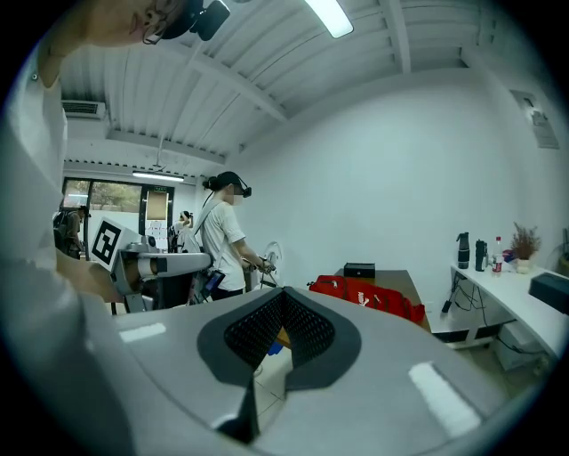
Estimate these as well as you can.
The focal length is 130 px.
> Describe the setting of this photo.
It is an indoor workspace with white walls, a sloped ceiling and tables along the side.
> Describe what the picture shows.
A wide fisheye view past a gripper's dark jaws shows a person in a white T-shirt and a headset standing in a white-walled room, with a red bag-like item on a table and a white desk holding bottles and a plant on the right.
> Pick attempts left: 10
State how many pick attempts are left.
There are 10 pick attempts left.
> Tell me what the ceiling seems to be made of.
White corrugated metal
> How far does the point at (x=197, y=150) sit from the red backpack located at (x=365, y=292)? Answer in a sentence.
I'd say 3.38 m.
